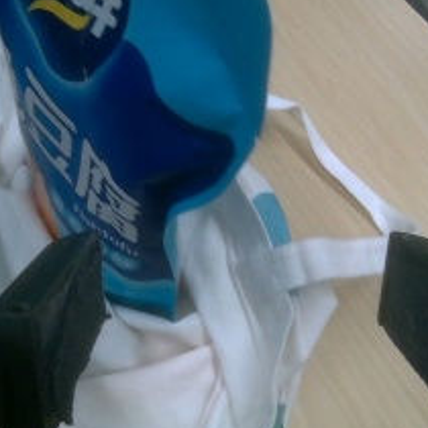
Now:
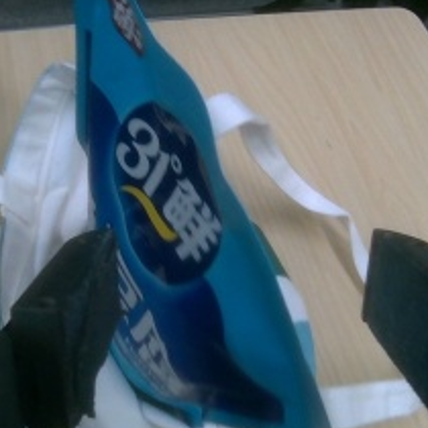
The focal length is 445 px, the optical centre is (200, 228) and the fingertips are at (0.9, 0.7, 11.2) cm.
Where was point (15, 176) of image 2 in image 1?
out of view
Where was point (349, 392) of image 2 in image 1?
[328, 244]
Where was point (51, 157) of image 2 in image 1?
out of view
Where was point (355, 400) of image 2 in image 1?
[335, 254]
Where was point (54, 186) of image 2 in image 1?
out of view
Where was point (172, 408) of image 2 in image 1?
[148, 305]
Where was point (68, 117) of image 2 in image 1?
out of view
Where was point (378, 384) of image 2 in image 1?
[357, 240]
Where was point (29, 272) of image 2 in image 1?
out of view
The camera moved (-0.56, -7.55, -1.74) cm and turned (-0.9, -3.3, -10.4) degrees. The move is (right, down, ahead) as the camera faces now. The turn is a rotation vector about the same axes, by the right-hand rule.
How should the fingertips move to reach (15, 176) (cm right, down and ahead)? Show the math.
Match in image 1: out of view, so can't triangulate
Depth ≈ 32.1 cm
Right of the camera ≈ -13.5 cm
Down from the camera ≈ -3.8 cm
Offset = (right, down, depth) − fingertips = (-13.5, -3.8, 32.1) − (0.9, 0.7, 11.2) = (-14.4, -4.5, 20.9) cm
Between the fingers? no
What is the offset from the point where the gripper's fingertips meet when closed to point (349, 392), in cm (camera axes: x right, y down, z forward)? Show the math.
Match in image 1: (328, 244)
Lens distortion: small
Without the rotation = (328, 244) rotated by (0.9, 3.3, 10.4) degrees = (352, 263)
Parallax in y = 263 − 392 = -129 px
Pixels from centre = 263 − 228 = 35 px
Depth = (focal length × move down − pixels from centre × move ahead) / parallax = (445 × (-7.55) − 35 × (-1.74)) / (-129) = (-3359.75 − (-60.9)) / (-129) = -3298.85 / (-129) = 25.6 cm
Right of the camera = (x − centre x) × depth / focal length = (349 − 200) × 25.6 / 445 = 8.6 cm
Down from the camera = (y − centre y) × depth / focal length = (392 − 228) × 25.6 / 445 = 9.4 cm
Offset = (right, down, depth) − fingertips = (8.6, 9.4, 25.6) − (0.9, 0.7, 11.2) = (7.7, 8.7, 14.4) cm
Between the fingers? no
